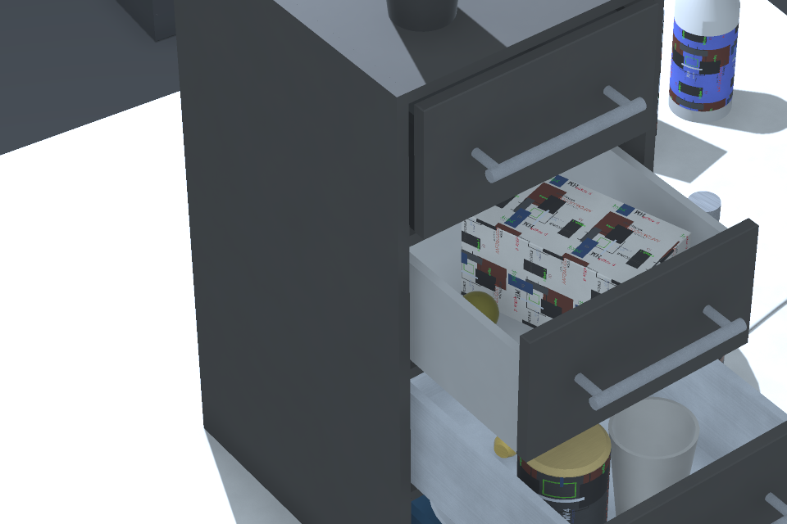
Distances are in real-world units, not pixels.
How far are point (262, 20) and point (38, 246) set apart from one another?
70.2cm

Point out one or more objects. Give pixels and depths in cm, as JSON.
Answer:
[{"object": "cup", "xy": [650, 449], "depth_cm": 231.7}]

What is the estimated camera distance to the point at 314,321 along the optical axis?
7.737 feet

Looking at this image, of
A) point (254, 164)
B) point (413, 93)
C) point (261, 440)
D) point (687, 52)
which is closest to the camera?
point (413, 93)

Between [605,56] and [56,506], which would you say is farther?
[56,506]

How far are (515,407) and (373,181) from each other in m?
0.204

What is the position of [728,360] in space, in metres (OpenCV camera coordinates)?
(0.320, 0.094, 2.709)

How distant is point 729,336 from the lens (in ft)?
7.236

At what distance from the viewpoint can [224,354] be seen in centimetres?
253.7

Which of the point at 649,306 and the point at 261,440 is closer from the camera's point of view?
the point at 649,306

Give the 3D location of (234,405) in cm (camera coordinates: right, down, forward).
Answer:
(-14.4, 13.0, 256.5)

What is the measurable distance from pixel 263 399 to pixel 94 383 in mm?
251

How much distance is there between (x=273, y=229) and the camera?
2352 mm

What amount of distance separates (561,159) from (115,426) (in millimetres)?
615

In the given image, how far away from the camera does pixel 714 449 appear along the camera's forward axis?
2.381 m

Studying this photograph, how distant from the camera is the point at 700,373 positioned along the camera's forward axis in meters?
2.351

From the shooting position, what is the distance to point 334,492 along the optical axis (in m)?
2.461

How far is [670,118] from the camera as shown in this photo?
300.4 centimetres
